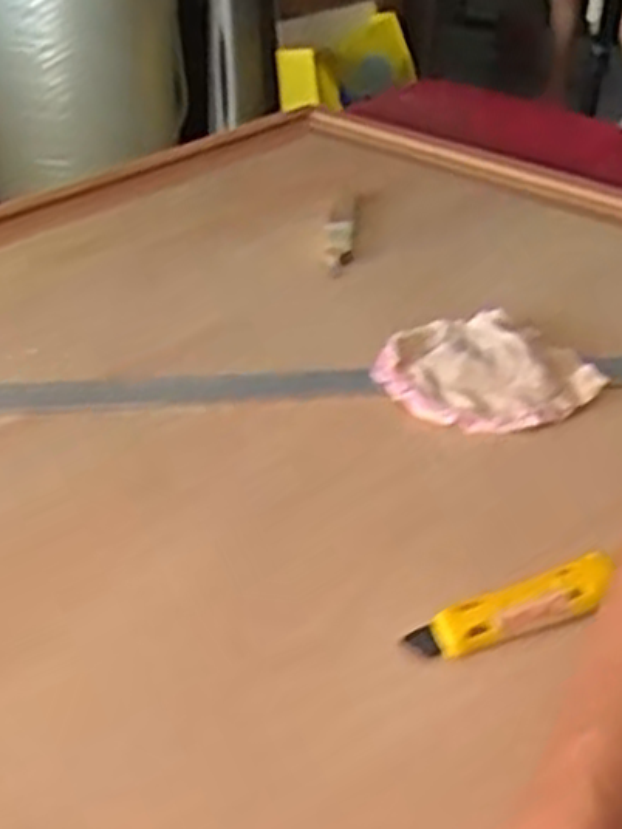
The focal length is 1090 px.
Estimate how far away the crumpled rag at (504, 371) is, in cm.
86.4
